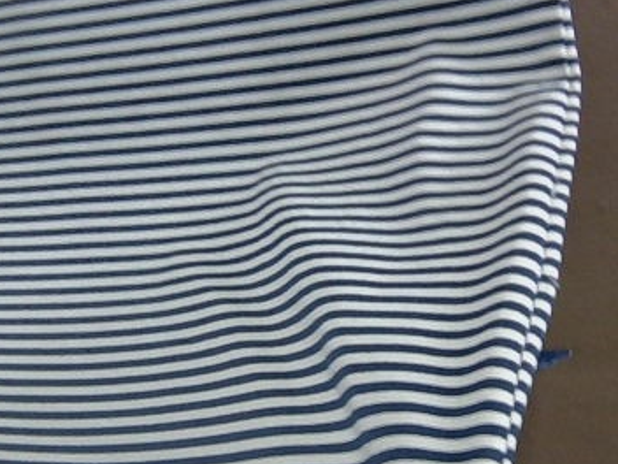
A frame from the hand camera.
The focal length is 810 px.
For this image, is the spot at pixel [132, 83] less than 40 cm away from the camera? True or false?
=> true
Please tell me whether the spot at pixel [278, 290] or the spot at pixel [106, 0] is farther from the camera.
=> The spot at pixel [106, 0] is the more distant one.
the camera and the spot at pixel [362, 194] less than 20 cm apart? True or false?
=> false
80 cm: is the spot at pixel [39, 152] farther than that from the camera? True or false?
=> false
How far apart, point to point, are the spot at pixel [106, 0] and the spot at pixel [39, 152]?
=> It's about 7 cm.
